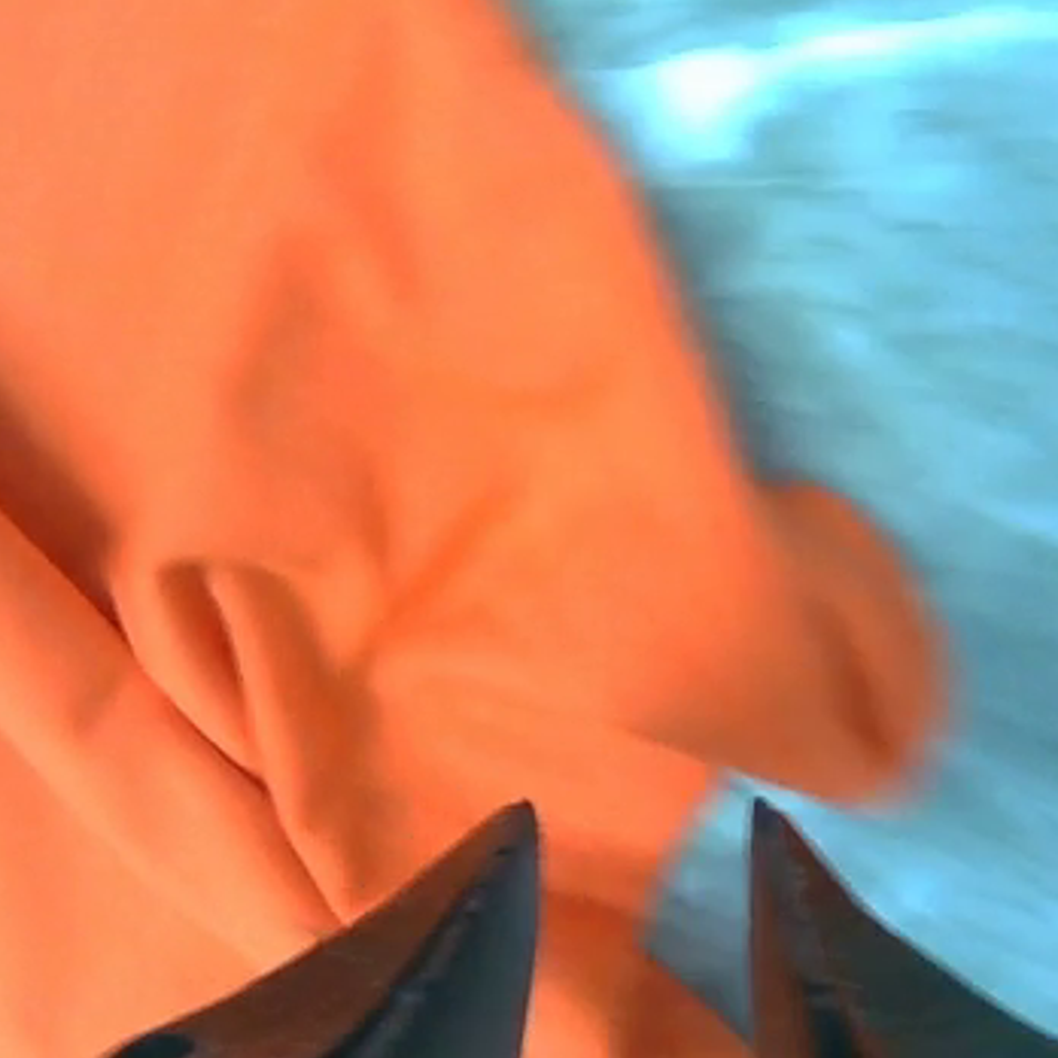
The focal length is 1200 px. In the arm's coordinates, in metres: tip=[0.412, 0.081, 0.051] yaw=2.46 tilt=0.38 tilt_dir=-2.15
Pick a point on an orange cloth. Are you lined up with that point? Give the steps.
Orange cloth: pixel (220, 494)
Going straight down, the gripper lands at: (658, 690)
Offset right in the picture ≈ -0.062 m
Offset up in the picture ≈ 0.031 m
Picture right, in the arm's axes = (cos(yaw), sin(yaw)) = (cos(2.46), sin(2.46)) = (-0.777, 0.630)
Picture up, in the arm's axes = (-sin(yaw), cos(yaw)) = (-0.630, -0.777)
Move = offset right · picture right + offset up · picture up = -0.062 · (-0.777, 0.630) + 0.031 · (-0.630, -0.777) = (0.029, -0.063) m
New position = tip + move = (0.412, 0.081) + (0.029, -0.063) = (0.441, 0.018) m
Distance to move = √(0.029² + (-0.063)²) = 0.069 m
Lined up (within 0.02 m)? 0.069 ≥ 0.02, so no
